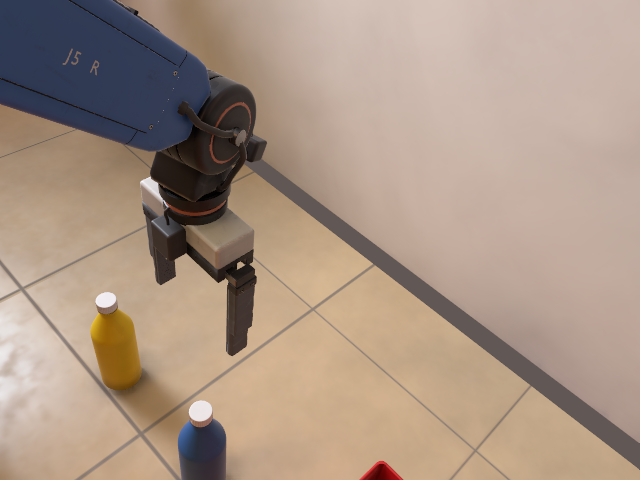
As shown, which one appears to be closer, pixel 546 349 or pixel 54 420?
pixel 54 420

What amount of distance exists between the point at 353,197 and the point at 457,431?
0.568 meters

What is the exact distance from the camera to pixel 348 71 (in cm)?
121.8

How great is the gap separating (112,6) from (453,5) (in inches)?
30.04

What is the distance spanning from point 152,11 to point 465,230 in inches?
42.20

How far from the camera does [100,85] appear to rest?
14.45 inches

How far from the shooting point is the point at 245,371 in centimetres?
113.0

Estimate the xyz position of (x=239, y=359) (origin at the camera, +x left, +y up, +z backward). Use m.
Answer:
(0.156, -0.231, -1.147)

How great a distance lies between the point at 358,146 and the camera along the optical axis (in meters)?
1.299

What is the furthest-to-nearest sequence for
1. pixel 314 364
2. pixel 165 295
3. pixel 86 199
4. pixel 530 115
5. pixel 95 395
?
pixel 86 199
pixel 165 295
pixel 314 364
pixel 95 395
pixel 530 115

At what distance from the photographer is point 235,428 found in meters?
1.047

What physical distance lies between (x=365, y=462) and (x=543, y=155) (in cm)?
60.5

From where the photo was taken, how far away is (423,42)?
41.62 inches

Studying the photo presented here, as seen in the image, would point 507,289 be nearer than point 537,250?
No

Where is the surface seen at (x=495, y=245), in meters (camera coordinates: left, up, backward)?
(-0.340, -0.011, -1.151)

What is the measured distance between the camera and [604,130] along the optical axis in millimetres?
898

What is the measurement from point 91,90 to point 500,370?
1.042 m

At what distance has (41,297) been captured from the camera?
3.915 ft

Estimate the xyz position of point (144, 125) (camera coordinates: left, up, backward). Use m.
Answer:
(0.124, 0.081, -0.420)

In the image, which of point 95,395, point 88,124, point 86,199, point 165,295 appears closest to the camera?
point 88,124

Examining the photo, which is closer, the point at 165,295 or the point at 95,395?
the point at 95,395

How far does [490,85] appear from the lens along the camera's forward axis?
100.1 cm

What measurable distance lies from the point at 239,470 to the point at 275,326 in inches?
11.99
